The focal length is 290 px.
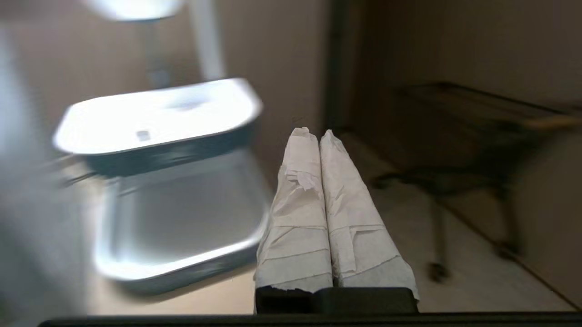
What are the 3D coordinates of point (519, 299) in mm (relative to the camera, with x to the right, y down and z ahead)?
(1150, 673, 1493)

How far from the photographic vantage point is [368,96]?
223.4 centimetres

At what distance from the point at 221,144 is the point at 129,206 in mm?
330

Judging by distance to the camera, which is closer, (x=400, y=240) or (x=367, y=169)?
(x=400, y=240)

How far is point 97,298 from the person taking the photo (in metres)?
0.53

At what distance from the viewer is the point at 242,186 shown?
771 millimetres

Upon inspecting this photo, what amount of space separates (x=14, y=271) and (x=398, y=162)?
2154 mm

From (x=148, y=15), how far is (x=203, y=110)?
215 millimetres

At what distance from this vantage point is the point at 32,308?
0.44 m

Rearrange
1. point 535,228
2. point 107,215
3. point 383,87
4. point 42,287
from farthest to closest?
point 383,87 > point 535,228 > point 107,215 > point 42,287

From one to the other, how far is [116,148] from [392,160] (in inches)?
81.54

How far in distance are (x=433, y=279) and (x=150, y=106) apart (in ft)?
5.10

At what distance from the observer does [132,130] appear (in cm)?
49.9

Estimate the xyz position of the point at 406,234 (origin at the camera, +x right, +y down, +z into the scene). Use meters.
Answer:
(0.682, 0.406, 1.767)

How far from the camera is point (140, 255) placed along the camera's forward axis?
0.59 meters

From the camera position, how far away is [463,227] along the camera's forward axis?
5.953 ft

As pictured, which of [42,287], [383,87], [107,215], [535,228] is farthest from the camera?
[383,87]

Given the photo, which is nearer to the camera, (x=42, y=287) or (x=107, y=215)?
(x=42, y=287)

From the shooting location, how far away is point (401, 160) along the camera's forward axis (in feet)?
7.05

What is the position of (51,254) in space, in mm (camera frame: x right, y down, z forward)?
(-379, 138, 464)

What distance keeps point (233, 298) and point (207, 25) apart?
0.58 meters

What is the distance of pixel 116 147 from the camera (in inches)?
18.10
